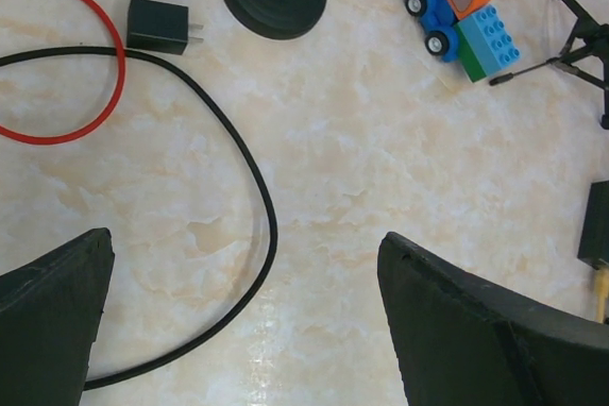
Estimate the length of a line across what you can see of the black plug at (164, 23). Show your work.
Real size ≈ 3.9 cm
Opposite edges: (160, 51), (167, 3)
Size in the image = √((167 - 160)² + (51 - 3)²) = 49 px
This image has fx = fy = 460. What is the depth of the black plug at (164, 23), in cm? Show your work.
Depth = focal length · real size / size in the image = 460 · 3.9 / 49 = 36.6 cm
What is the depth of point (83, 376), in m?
0.126
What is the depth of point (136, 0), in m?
0.372
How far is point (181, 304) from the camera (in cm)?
36.8
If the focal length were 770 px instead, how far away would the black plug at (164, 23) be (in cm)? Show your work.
Depth = focal length · real size / size in the image = 770 · 3.9 / 49 = 61.3 cm
